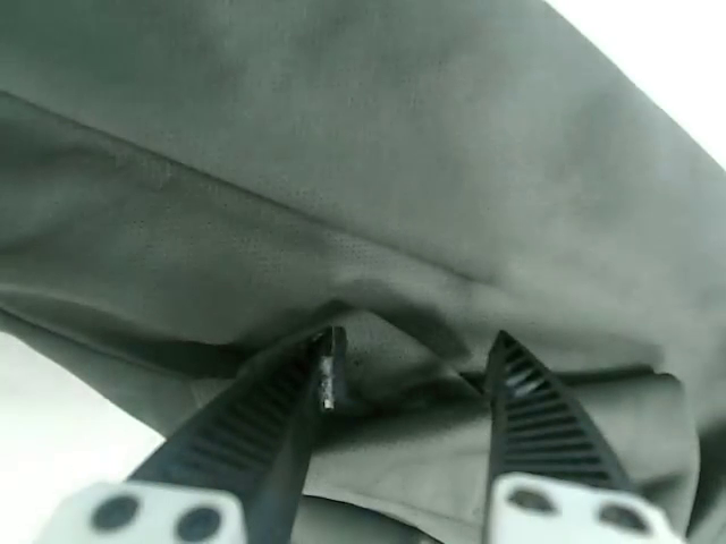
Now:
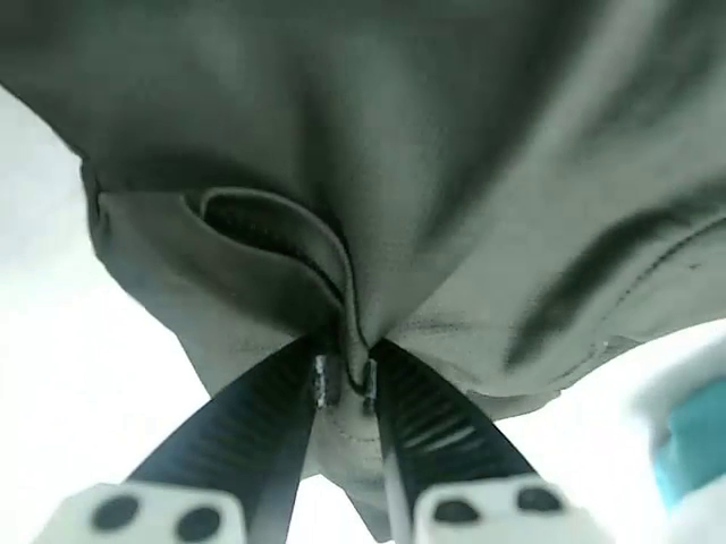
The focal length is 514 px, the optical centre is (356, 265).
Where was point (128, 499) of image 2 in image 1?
on the gripper
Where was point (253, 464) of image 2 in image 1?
on the gripper
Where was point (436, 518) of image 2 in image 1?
on the gripper
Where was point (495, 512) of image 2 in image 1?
on the gripper
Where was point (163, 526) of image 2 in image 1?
on the gripper
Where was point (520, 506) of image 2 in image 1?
on the gripper
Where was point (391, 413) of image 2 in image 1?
on the gripper
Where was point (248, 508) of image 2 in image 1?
on the gripper
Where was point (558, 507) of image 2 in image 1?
on the gripper
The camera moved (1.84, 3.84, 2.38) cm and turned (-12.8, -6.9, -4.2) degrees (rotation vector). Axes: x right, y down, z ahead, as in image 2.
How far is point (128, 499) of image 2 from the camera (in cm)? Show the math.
Same point in image 1: it moves with the camera, so can't triangulate
Estimated depth ≈ 7.4 cm
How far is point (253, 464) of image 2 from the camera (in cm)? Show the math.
Same point in image 1: it moves with the camera, so can't triangulate
Estimated depth ≈ 8.7 cm
